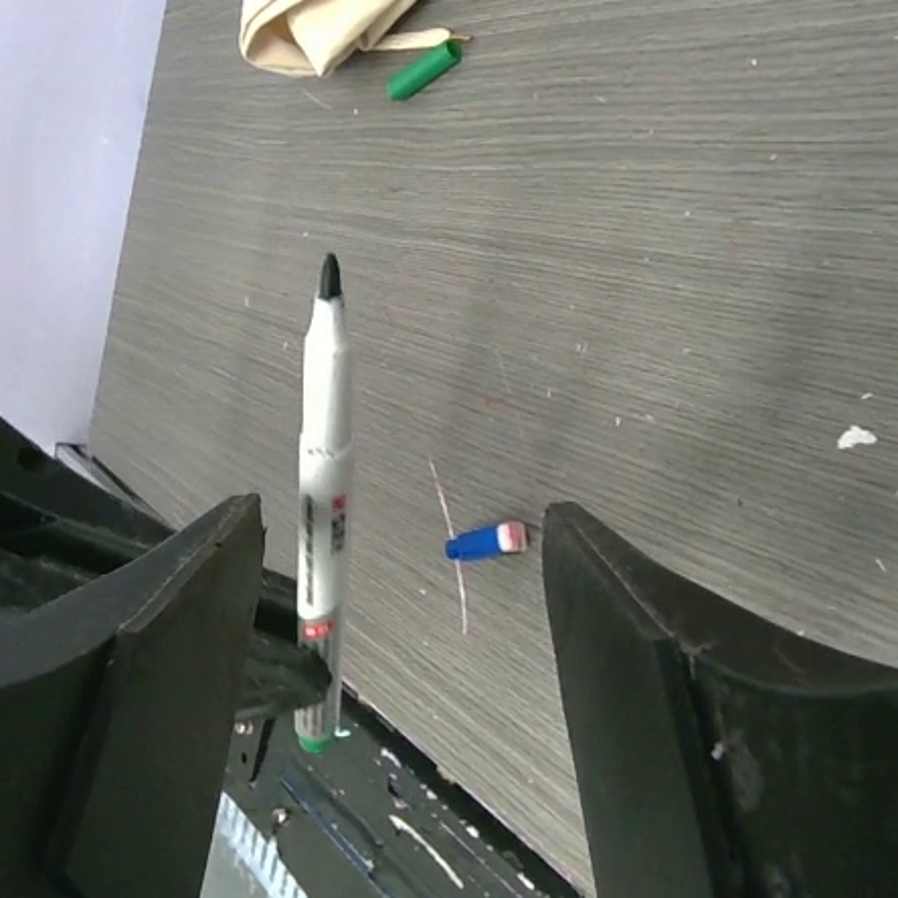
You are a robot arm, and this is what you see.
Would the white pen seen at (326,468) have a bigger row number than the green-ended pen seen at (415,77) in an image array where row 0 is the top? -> yes
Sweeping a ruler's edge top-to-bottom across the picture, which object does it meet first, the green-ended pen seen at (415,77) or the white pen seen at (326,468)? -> the green-ended pen
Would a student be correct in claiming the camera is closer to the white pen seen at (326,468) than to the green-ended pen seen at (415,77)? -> yes
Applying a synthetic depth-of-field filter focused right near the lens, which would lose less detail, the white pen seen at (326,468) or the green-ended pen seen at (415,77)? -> the white pen
